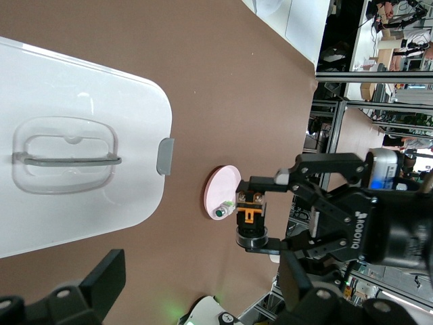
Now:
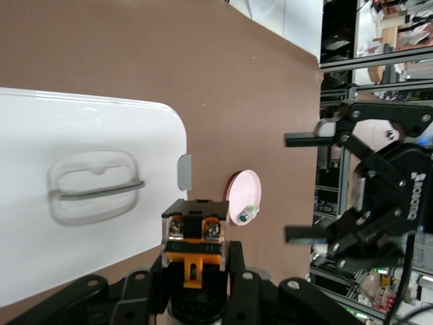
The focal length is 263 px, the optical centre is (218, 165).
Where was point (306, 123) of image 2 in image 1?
[294, 128]
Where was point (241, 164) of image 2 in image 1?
[226, 158]
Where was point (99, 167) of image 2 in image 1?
[74, 136]
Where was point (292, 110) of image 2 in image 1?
[283, 112]
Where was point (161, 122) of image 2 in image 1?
[147, 100]
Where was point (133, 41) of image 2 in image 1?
[130, 13]
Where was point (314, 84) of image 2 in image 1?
[308, 91]
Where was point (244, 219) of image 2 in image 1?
[220, 214]
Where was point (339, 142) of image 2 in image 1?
moved
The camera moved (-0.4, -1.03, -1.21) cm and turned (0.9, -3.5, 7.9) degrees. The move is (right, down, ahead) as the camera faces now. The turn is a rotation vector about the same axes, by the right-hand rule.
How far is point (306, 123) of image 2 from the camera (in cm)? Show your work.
In image 1: (294, 128)
Lens distortion: small
With the camera's turn undone = (294, 128) rotated by (-0.9, 3.5, -7.9) degrees = (306, 120)
Disparity in y = 120 − 123 = -3 px, too small to triangulate
Depth by eye ≈ 121.8 cm
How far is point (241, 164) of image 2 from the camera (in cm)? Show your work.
In image 1: (226, 158)
Lens distortion: small
With the camera's turn undone = (226, 158) rotated by (-0.9, 3.5, -7.9) degrees = (241, 160)
Disparity in y = 160 − 164 = -4 px, too small to triangulate
Depth by eye ≈ 85.9 cm
